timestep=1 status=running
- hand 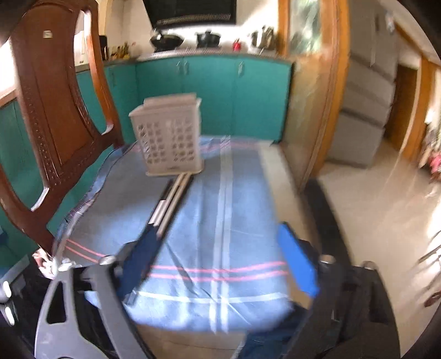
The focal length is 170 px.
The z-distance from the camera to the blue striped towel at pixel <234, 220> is 26 cm.
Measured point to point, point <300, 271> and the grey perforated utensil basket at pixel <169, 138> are 31 cm apart.
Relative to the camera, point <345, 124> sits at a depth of 104 cm.
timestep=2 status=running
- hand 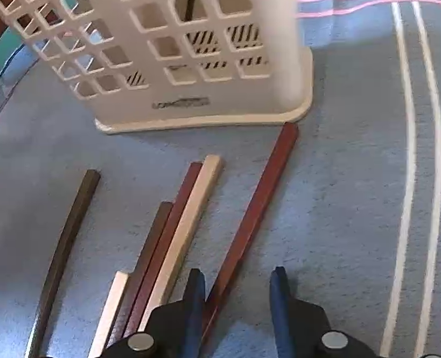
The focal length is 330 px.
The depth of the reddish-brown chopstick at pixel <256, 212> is 15 cm.
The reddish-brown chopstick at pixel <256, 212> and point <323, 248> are 3 cm apart.
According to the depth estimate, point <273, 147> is 16 cm from the camera.
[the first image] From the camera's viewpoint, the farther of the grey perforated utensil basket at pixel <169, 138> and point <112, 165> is point <112, 165>.
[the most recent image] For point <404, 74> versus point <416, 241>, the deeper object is point <404, 74>.
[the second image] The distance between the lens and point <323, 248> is 14 cm.
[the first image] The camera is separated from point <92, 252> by 22 cm.
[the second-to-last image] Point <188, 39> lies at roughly 118 cm from the camera.
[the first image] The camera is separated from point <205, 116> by 132 cm.
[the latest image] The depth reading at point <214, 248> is 15 cm.
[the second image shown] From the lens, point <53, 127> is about 23 cm away.
